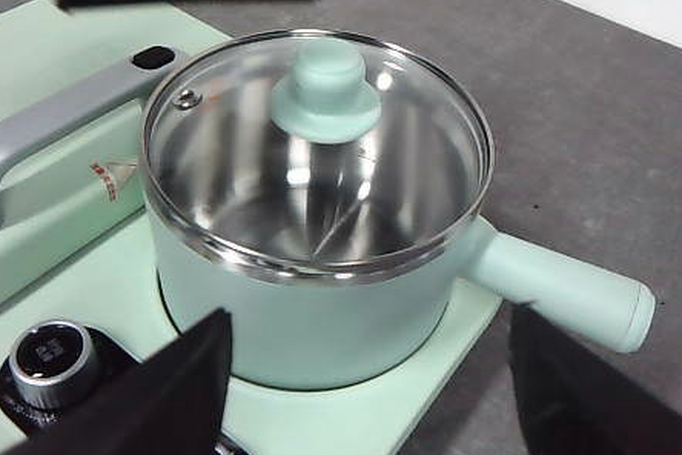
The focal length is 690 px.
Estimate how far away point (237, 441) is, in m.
0.297
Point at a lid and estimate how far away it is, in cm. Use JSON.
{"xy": [363, 116], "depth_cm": 29.7}
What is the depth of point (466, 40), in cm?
65.3
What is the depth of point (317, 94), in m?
0.287
